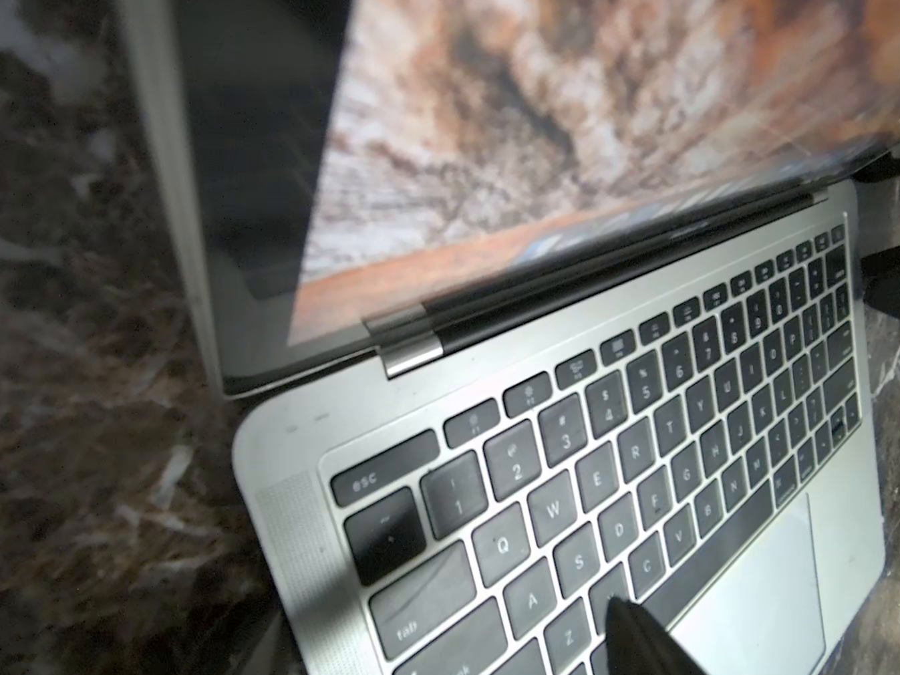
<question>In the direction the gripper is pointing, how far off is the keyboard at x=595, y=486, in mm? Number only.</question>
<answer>45</answer>
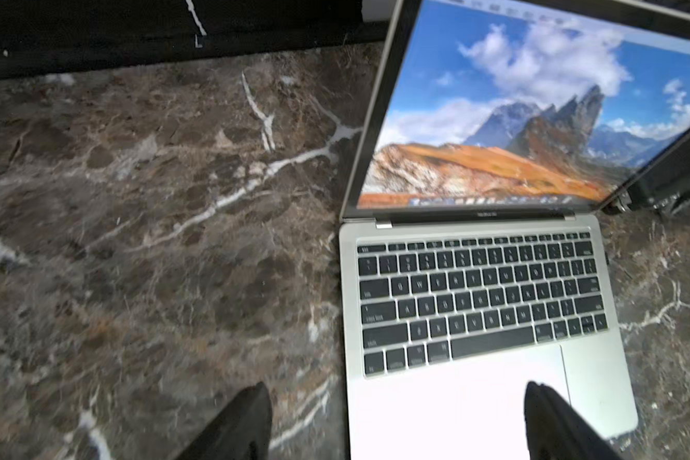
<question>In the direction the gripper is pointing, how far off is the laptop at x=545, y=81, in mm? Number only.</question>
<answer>172</answer>
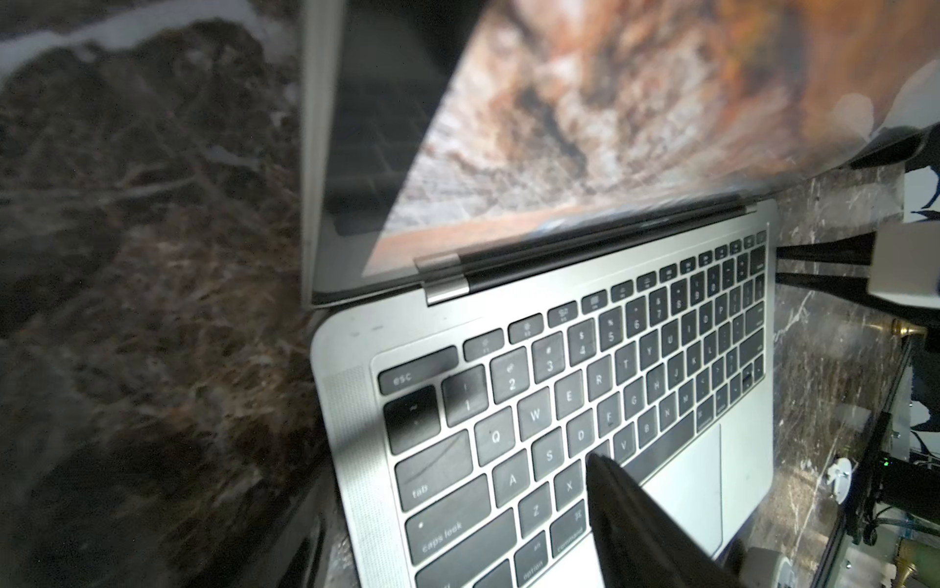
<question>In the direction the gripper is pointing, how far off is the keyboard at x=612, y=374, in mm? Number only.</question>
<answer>57</answer>
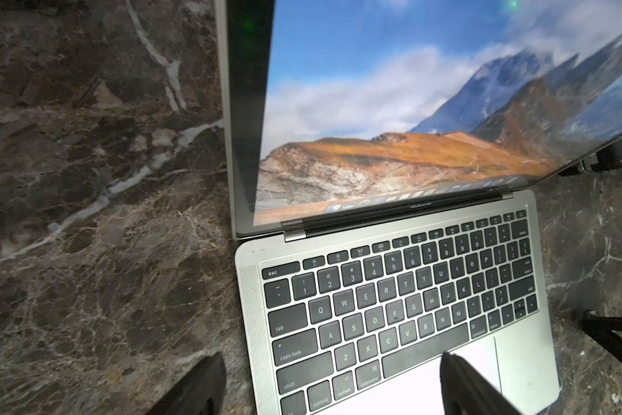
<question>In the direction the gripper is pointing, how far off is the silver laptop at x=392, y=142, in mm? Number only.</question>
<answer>62</answer>
